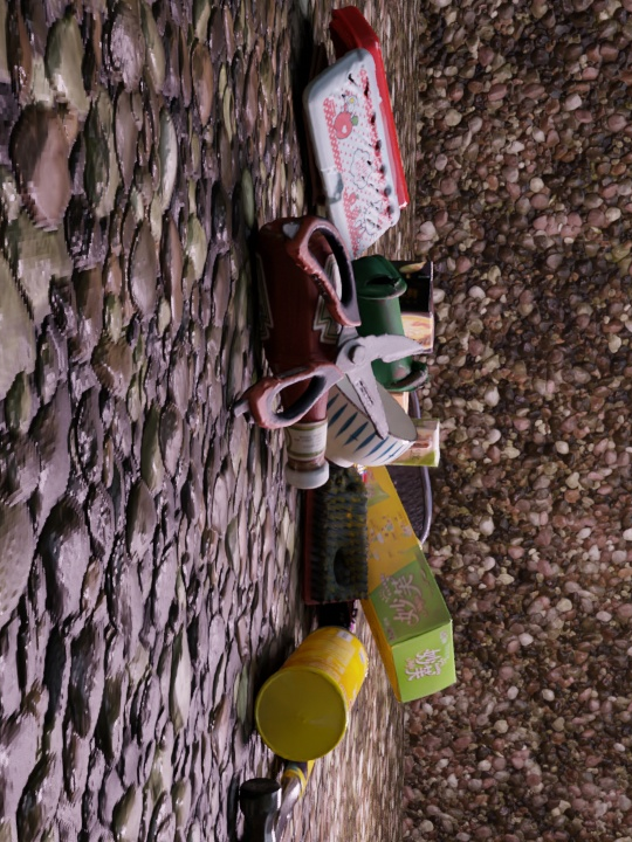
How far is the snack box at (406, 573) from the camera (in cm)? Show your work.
Opposite edges: (367, 468), (450, 684)
Actual size: about 24.7 cm
Size in the image = sqrt((450 - 367)^2 + (684 - 468)^2) = 231 px
Focal length: about 1070 px
Depth = focal length * actual size / size in the image = 1070 * 24.7 / 231 = 114.4 cm
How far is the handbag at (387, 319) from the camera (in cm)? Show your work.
Opposite edges: (383, 256), (394, 392)
Actual size: about 13.9 cm
Size in the image = sqrt((394 - 383)^2 + (392 - 256)^2) = 136 px
Depth = focal length * actual size / size in the image = 1070 * 13.9 / 136 = 109.4 cm
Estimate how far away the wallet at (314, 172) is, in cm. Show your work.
Opposite edges: (317, 41), (313, 208)
Actual size: about 15.7 cm
Size in the image = sqrt((317 - 313)^2 + (208 - 41)^2) = 167 px
Depth = focal length * actual size / size in the image = 1070 * 15.7 / 167 = 100.6 cm
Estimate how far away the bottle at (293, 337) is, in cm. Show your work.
Opposite edges: (315, 215), (291, 487)
Actual size: about 20.2 cm
Size in the image = sqrt((315 - 291)^2 + (487 - 215)^2) = 273 px
Depth = focal length * actual size / size in the image = 1070 * 20.2 / 273 = 79.2 cm
